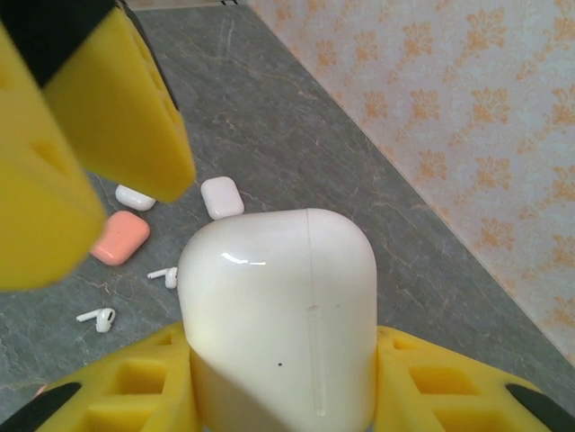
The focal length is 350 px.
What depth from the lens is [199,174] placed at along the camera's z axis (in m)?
0.463

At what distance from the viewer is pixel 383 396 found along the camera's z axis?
62 mm

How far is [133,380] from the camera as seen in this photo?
0.069m

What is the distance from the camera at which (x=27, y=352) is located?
0.306 meters

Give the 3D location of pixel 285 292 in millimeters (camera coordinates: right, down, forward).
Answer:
(-1, 16, 70)

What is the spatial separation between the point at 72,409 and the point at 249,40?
70.3cm

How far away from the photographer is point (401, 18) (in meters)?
0.520

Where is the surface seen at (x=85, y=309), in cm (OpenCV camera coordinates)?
(-19.9, 9.3, 33.8)

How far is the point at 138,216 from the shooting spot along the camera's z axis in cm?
40.6

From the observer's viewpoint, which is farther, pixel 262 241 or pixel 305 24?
pixel 305 24

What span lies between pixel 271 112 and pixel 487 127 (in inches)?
12.58

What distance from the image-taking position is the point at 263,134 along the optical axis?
538 mm

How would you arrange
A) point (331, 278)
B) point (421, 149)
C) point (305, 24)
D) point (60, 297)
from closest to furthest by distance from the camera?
point (331, 278) → point (60, 297) → point (421, 149) → point (305, 24)

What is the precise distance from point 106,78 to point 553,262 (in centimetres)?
56.9

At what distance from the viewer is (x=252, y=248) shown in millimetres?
71

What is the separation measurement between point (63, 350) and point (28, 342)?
3.0 centimetres

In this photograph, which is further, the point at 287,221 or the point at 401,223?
the point at 401,223

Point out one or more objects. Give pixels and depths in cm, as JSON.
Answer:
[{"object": "white charging case", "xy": [278, 307], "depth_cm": 7.0}, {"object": "pink case", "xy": [119, 238], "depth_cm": 36.5}]
